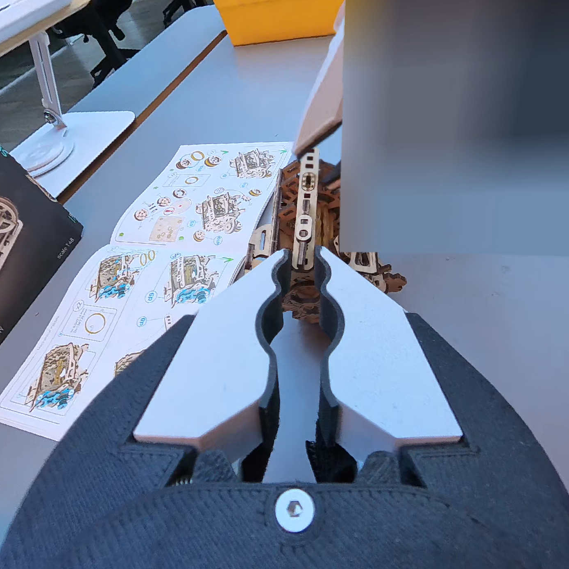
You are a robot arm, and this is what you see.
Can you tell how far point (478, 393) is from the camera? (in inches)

Maybe 2.7in.

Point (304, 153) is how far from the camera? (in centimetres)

Estimated at 15.2cm.

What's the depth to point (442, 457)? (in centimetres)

It's 5.9cm away.

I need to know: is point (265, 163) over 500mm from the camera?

No.

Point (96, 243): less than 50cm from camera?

Yes.

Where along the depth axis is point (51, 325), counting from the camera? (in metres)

Roughly 0.268m from the viewpoint.

